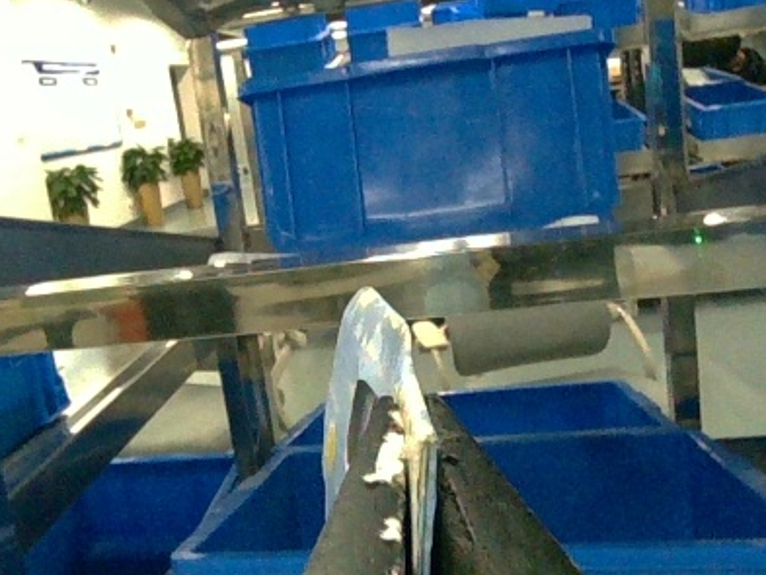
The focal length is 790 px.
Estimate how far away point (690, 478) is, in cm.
81.1
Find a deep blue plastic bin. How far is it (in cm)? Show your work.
Location: (423, 145)
Endpoints: (261, 168), (611, 122)
Size in the image = sqrt((611 - 261)^2 + (168 - 122)^2) = 353 px
Physical size ≈ 33.1 cm
Distance = focal length * physical size / size in the image = 790 * 33.1 / 353 = 74.1 cm
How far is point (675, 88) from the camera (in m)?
1.083
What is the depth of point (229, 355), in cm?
127.9
